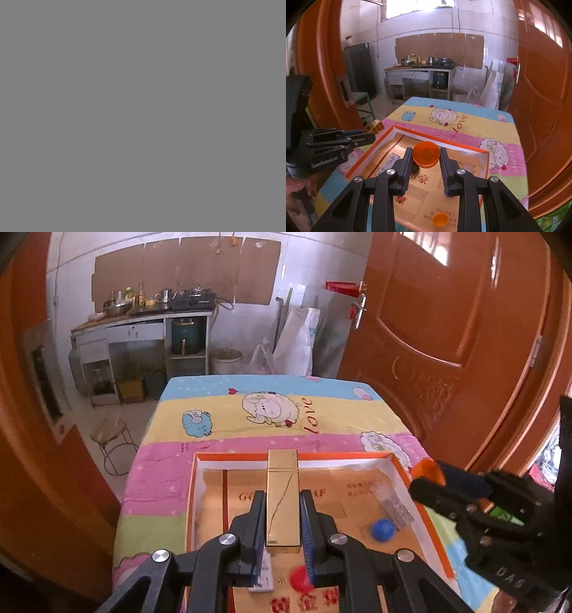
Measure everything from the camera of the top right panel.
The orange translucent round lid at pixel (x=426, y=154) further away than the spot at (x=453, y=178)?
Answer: yep
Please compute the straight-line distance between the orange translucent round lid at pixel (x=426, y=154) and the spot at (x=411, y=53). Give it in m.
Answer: Close to 2.358 m.
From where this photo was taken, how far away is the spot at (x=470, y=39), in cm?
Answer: Its depth is about 141.9 cm.
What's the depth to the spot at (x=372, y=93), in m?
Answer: It's about 2.649 m away.
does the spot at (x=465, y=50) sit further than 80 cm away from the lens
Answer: yep
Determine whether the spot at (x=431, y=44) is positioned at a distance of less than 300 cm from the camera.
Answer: yep
